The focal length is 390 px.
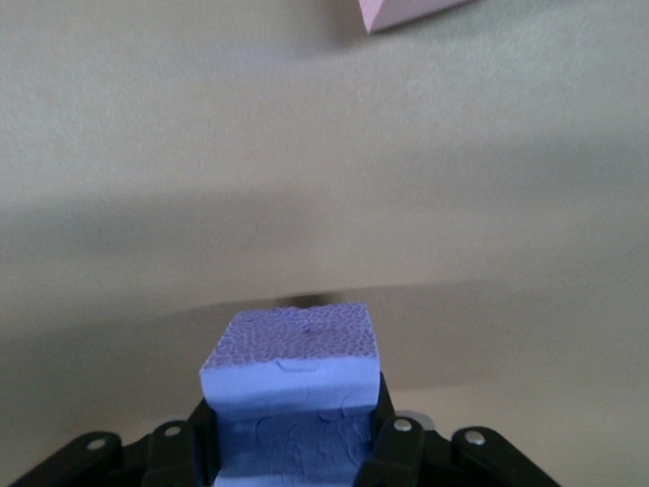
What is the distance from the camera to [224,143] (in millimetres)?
183

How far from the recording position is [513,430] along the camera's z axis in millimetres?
232

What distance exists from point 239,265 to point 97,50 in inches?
4.54

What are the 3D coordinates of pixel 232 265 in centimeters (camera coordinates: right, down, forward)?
(-4.8, 1.0, 19.9)

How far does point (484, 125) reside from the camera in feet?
0.605

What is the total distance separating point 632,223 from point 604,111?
60 millimetres

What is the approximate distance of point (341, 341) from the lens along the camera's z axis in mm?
128

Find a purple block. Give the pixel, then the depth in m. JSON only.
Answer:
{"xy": [292, 386], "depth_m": 0.118}

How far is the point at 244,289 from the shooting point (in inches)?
7.98

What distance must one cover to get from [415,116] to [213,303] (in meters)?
0.137

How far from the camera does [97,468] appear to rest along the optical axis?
0.097 m

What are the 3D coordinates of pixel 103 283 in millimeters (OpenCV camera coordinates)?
(-114, 20, 200)

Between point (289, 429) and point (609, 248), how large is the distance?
187 millimetres

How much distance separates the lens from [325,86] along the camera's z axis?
0.582 feet

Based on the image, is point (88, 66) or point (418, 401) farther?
point (418, 401)

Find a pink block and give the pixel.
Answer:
(406, 11)

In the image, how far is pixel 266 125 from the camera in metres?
0.182

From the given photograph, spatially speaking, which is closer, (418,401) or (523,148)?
(523,148)
